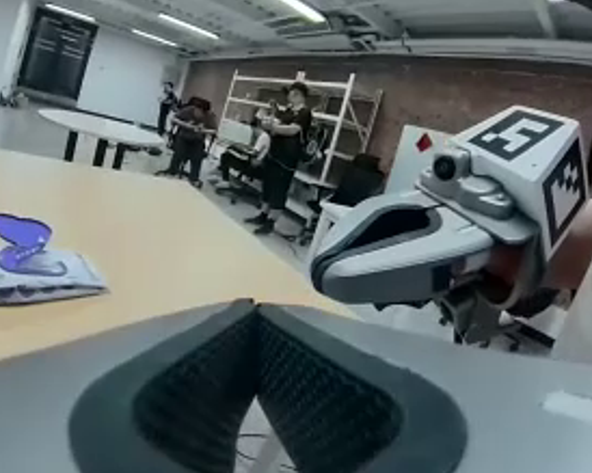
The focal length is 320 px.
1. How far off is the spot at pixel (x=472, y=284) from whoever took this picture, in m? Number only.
0.23
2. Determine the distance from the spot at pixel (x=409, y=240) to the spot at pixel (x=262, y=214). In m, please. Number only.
3.52
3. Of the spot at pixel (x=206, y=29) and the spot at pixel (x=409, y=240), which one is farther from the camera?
spot at pixel (x=206, y=29)
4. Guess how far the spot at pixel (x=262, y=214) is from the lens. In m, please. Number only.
3.69
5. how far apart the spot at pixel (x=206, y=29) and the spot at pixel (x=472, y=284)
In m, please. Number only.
6.16
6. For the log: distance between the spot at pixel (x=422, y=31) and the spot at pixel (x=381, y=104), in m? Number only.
1.19
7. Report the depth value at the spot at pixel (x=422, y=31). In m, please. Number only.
3.75
